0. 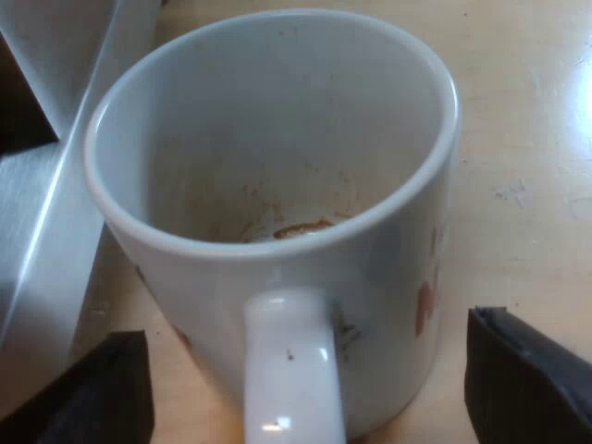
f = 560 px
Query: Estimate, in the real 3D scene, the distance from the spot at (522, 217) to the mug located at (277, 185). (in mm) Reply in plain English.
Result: Taking depth into account, the spot at (522, 217) and the mug located at (277, 185) are 97 mm apart.
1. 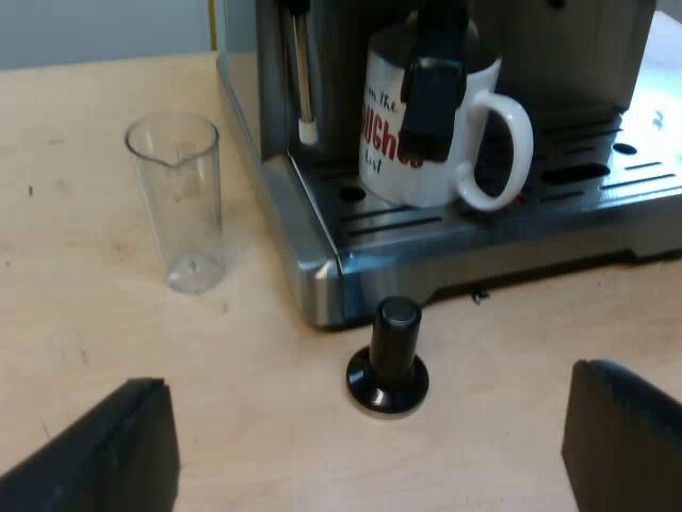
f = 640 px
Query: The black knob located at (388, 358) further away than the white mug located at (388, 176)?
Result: no
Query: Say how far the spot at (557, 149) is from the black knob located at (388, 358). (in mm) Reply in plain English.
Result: Straight-line distance, the spot at (557, 149) to the black knob located at (388, 358): 234 mm.
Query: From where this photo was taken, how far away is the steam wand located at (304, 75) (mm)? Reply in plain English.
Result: The distance from the camera to the steam wand located at (304, 75) is 402 mm.
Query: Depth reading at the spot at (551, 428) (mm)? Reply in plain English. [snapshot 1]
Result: The distance between the lens and the spot at (551, 428) is 376 mm.
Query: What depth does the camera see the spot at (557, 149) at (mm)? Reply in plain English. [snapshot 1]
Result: The spot at (557, 149) lies at roughly 487 mm from the camera.
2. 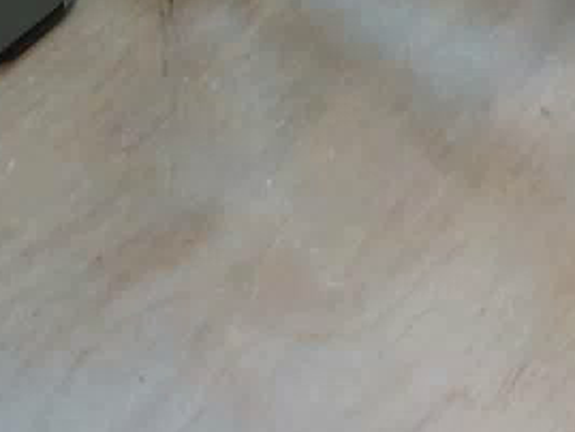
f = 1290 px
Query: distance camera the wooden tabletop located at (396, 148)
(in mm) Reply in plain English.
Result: The depth of the wooden tabletop located at (396, 148) is 408 mm.
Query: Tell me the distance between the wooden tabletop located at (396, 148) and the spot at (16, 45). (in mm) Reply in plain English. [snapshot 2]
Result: The real-world distance between the wooden tabletop located at (396, 148) and the spot at (16, 45) is approximately 122 mm.
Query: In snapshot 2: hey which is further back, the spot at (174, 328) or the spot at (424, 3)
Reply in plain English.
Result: As for the spot at (174, 328) and the spot at (424, 3), the farther away is the spot at (424, 3).
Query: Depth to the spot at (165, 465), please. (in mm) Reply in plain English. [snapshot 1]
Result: The spot at (165, 465) has a depth from the camera of 113 mm.
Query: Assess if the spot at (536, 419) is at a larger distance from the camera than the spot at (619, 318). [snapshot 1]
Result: no
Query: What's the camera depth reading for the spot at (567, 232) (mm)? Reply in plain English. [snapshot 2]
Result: The camera sees the spot at (567, 232) at a depth of 404 mm.
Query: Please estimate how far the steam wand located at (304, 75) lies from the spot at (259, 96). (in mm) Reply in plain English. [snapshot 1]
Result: In the real scene, the steam wand located at (304, 75) and the spot at (259, 96) are separated by 44 mm, point to point.
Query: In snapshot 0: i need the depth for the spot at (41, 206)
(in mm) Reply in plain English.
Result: The camera sees the spot at (41, 206) at a depth of 173 mm.
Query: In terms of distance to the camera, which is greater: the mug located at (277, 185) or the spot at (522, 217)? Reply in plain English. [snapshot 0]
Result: Comparing how far the mug located at (277, 185) and the spot at (522, 217) are from the camera, the farther is the spot at (522, 217).
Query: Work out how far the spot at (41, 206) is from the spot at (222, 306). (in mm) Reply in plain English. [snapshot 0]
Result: In the real scene, the spot at (41, 206) and the spot at (222, 306) are separated by 91 mm, point to point.
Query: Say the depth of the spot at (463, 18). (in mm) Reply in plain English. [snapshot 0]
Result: The estimated depth of the spot at (463, 18) from the camera is 310 mm.
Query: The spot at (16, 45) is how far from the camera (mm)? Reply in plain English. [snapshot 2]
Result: Relative to the camera, the spot at (16, 45) sits at a depth of 394 mm.
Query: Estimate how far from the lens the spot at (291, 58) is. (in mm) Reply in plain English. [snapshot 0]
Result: The camera sees the spot at (291, 58) at a depth of 153 mm.
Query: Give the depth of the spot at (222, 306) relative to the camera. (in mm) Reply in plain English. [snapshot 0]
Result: The z-distance from the camera to the spot at (222, 306) is 112 mm.
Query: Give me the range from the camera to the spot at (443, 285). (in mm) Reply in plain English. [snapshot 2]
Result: Relative to the camera, the spot at (443, 285) sits at a depth of 379 mm.
